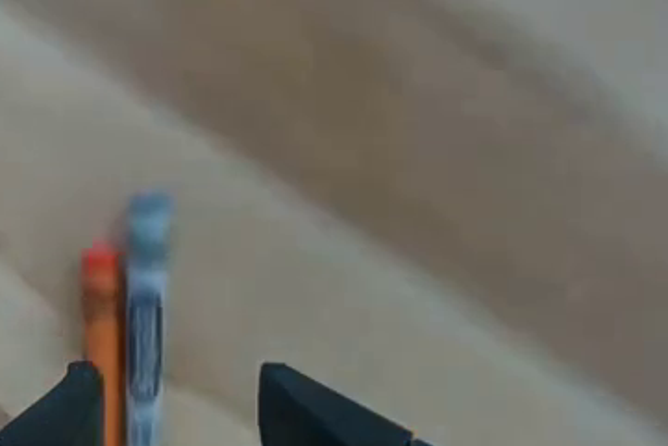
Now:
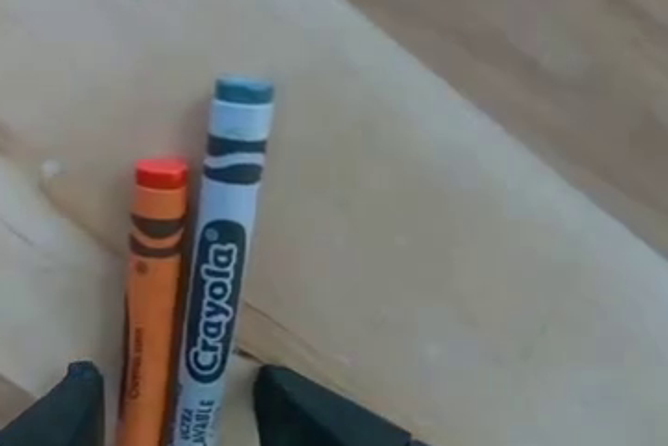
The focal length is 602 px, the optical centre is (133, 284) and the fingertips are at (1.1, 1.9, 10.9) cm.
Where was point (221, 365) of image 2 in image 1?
[154, 392]
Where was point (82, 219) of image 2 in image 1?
[47, 293]
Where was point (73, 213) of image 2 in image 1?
[40, 289]
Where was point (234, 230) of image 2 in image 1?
[153, 298]
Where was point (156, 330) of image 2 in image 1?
[102, 368]
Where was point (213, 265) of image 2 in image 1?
[141, 322]
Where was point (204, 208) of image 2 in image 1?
[129, 284]
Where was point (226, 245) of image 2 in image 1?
[148, 308]
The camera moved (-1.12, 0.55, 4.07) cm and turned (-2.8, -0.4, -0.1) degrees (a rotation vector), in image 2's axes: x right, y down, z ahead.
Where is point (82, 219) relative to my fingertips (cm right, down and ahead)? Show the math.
Same point in image 1: (47, 293)
Lens distortion: small
With the camera's turn undone = (47, 293) rotated by (2.8, 0.4, 0.1) degrees = (51, 263)
Shift in y = 263 − 219 = 44 px
Pixels from centre = 263 − 284 = -21 px
Depth = (focal length × move down − pixels from centre × move ahead) ÷ shift = (602 × 0.55 − (-21) × 4.07) ÷ 44 = (331.1 − (-85.47)) ÷ 44 = 416.57 ÷ 44 = 9.5 cm
Right of the camera = (x − centre x) × depth ÷ focal length = (82 − 133) × 9.5 ÷ 602 = -0.8 cm
Down from the camera = (y − centre y) × depth ÷ focal length = (219 − 284) × 9.5 ÷ 602 = -1.0 cm
From the fingertips = (right, down, depth) − fingertips = (-0.8, -1.0, 9.5) − (1.1, 1.9, 10.9) = (-1.9, -2.9, -1.4) cm
Would closing now pinch that exact spot? no
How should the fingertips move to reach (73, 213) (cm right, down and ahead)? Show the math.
Same point in image 1: (40, 289)
Lens distortion: small
With the camera's turn undone = (40, 289) rotated by (2.8, 0.4, 0.1) degrees = (44, 259)
Shift in y = 259 − 213 = 46 px
Pixels from centre = 259 − 284 = -25 px
Depth = (focal length × move down − pixels from centre × move ahead) ÷ shift = (602 × 0.55 − (-25) × 4.07) ÷ 46 = (331.1 − (-101.75)) ÷ 46 = 432.85 ÷ 46 = 9.4 cm
Right of the camera = (x − centre x) × depth ÷ focal length = (73 − 133) × 9.4 ÷ 602 = -0.9 cm
Down from the camera = (y − centre y) × depth ÷ focal length = (213 − 284) × 9.4 ÷ 602 = -1.1 cm
From the fingertips = (right, down, depth) − fingertips = (-0.9, -1.1, 9.4) − (1.1, 1.9, 10.9) = (-2.0, -3.0, -1.5) cm
Would closing now pinch that exact spot? no
